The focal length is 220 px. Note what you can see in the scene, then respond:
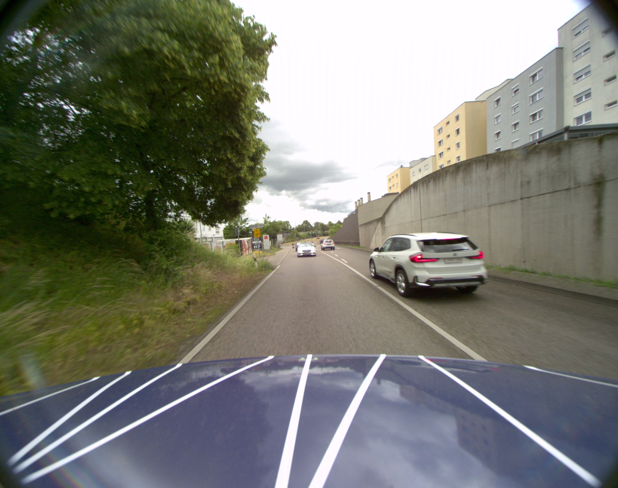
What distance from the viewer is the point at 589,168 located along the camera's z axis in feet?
16.4

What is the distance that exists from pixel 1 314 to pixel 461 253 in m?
7.43

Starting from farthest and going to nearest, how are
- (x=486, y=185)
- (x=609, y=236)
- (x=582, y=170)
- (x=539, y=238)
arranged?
(x=486, y=185) > (x=539, y=238) > (x=582, y=170) > (x=609, y=236)

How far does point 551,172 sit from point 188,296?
10233 mm

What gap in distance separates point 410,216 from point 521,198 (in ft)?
26.0

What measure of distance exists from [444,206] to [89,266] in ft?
44.4

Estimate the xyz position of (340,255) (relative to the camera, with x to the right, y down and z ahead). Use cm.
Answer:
(242, 69, 1745)

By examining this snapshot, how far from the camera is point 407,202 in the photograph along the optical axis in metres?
14.9

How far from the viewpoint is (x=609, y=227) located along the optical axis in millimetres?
4742

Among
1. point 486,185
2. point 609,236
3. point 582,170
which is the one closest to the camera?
point 609,236

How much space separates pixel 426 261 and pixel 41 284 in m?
7.64

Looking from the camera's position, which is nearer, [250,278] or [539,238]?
[539,238]

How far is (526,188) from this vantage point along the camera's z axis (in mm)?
6519

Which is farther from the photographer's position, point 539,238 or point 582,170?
point 539,238

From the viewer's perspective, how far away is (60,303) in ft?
12.5

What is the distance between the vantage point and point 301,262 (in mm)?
16746

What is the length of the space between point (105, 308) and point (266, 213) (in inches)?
2243

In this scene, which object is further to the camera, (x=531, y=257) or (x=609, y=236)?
(x=531, y=257)

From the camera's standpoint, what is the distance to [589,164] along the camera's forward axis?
4968mm

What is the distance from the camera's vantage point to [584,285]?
15.7ft

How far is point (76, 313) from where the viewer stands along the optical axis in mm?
3732

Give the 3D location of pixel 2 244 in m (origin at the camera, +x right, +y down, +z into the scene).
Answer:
(-6.89, -0.05, 4.85)

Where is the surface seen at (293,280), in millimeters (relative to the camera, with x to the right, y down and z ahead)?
(-729, 1458, 9208)
